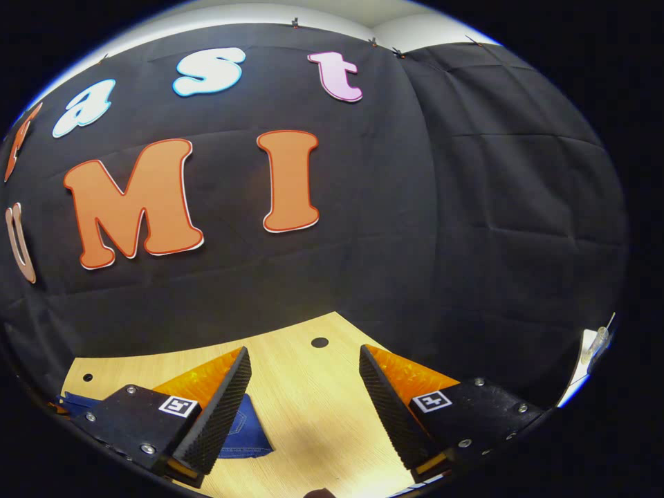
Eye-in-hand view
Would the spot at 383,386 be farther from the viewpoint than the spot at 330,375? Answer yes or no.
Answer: no
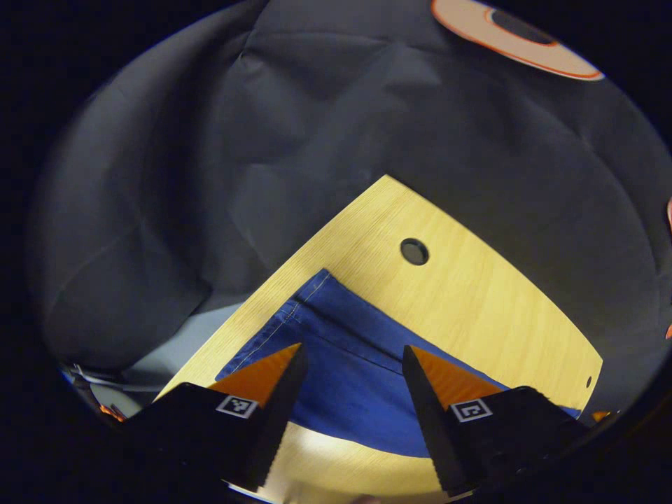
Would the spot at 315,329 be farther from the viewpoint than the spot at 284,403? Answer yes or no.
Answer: yes
